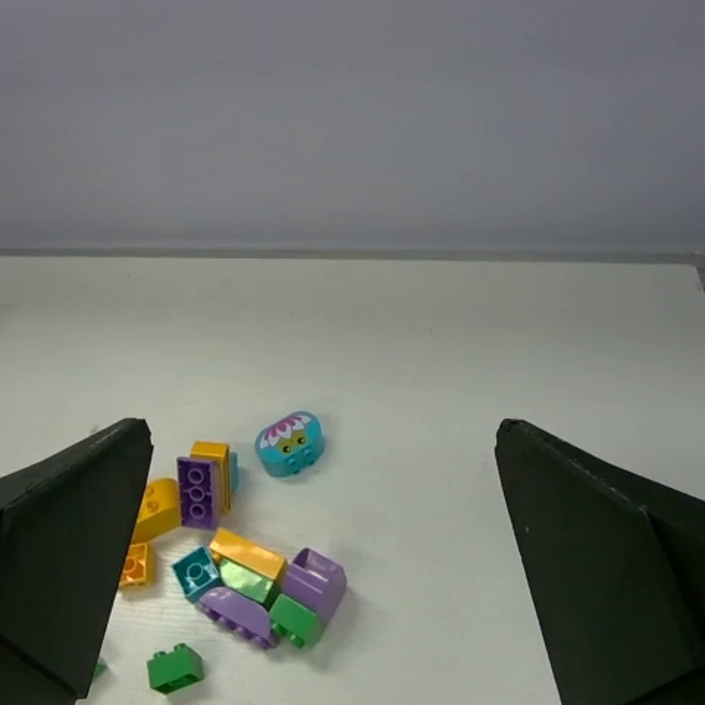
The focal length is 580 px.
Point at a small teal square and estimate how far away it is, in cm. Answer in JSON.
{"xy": [196, 572], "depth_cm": 47.3}
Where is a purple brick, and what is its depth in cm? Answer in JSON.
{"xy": [199, 476], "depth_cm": 48.3}
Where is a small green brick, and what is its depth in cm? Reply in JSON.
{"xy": [297, 623], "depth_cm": 41.0}
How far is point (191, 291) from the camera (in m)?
0.705
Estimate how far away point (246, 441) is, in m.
0.562
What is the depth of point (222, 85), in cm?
58.5
